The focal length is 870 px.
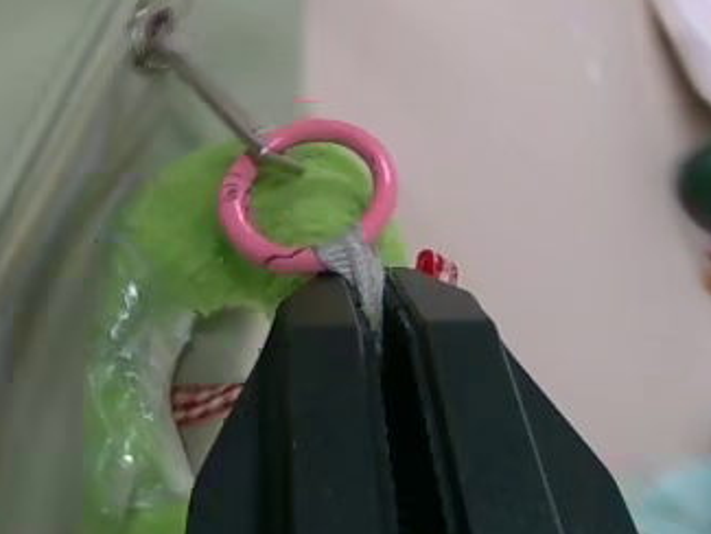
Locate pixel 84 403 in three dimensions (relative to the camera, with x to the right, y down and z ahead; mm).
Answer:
(-35, 18, 111)

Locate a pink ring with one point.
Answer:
[298,193]

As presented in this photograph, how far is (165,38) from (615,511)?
8.9cm

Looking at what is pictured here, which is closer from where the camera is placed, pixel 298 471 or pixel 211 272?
pixel 298 471

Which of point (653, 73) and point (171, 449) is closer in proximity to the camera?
point (171, 449)

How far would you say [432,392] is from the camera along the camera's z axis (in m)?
0.074

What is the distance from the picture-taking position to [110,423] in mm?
108

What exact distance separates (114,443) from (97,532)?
0.037ft

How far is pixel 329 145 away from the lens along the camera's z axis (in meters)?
0.109

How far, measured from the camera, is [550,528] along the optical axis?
6.5 cm

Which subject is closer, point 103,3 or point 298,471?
point 298,471

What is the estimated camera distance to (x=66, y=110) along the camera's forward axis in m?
0.117

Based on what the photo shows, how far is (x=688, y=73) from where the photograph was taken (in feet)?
2.041

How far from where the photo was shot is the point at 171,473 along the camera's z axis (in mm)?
110

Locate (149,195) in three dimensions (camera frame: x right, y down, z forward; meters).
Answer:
(-0.027, -0.009, 0.112)

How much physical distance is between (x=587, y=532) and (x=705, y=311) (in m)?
0.558

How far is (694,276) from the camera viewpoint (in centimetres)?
58.6
